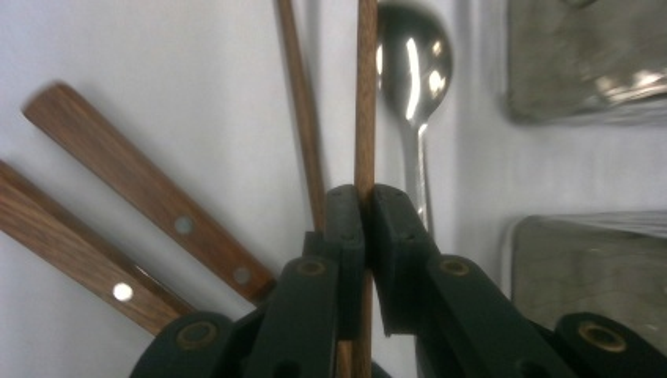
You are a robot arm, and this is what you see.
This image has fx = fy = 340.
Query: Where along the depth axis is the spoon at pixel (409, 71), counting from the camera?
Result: 0.141 m
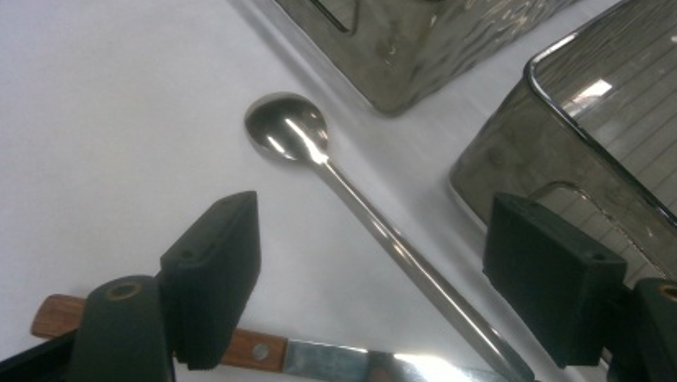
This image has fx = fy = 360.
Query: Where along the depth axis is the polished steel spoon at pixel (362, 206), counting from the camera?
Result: 0.174 m
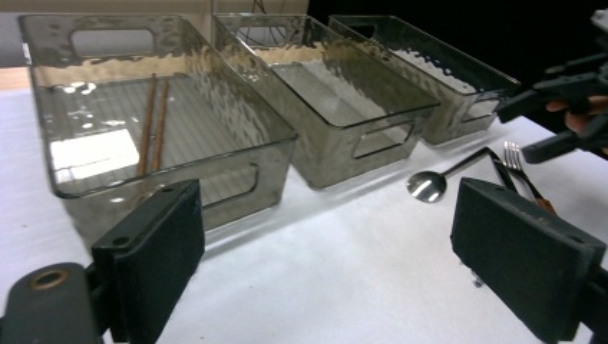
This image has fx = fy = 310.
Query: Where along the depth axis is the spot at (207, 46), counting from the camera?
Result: 0.331 m
